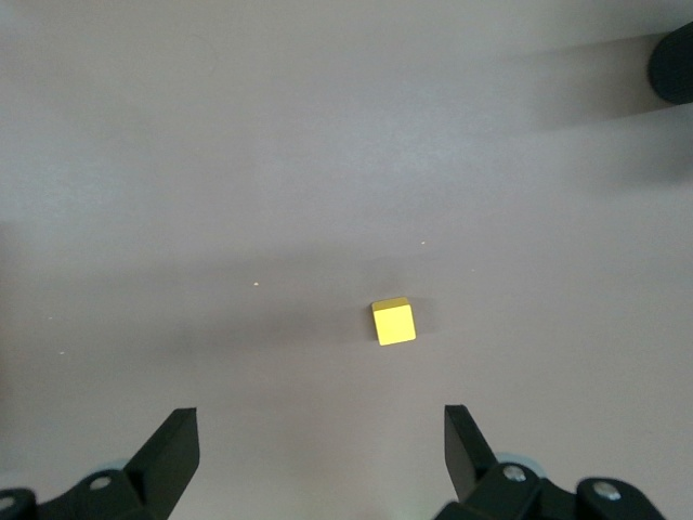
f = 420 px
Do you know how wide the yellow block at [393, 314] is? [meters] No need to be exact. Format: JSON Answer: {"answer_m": 0.05}
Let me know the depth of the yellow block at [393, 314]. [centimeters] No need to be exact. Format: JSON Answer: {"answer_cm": 56}
